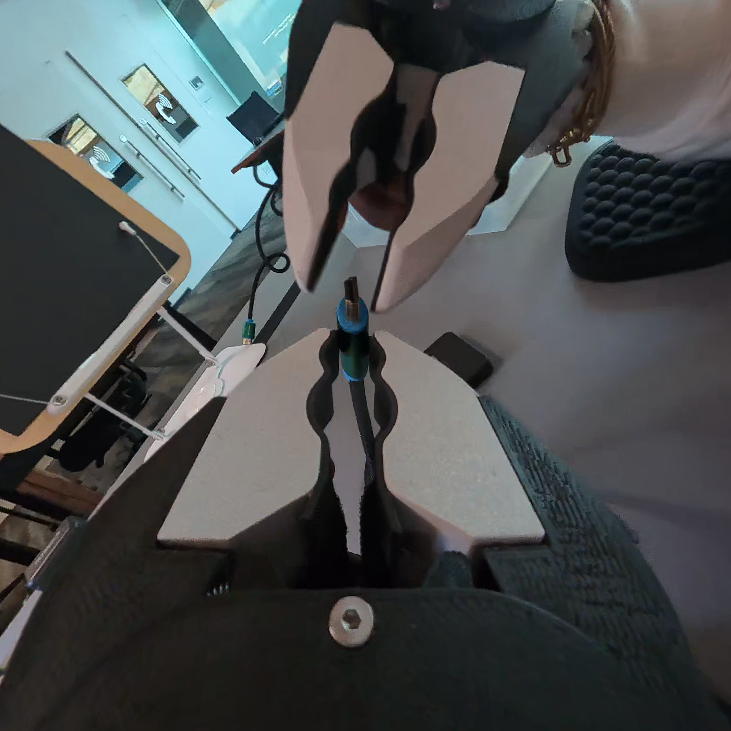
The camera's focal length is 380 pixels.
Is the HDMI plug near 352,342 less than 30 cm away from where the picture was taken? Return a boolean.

true

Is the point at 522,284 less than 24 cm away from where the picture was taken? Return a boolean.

false

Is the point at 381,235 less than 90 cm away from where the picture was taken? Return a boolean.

true

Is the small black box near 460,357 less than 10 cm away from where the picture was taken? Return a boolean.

false

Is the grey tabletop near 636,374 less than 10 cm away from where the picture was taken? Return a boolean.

false

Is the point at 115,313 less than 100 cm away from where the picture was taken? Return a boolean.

true

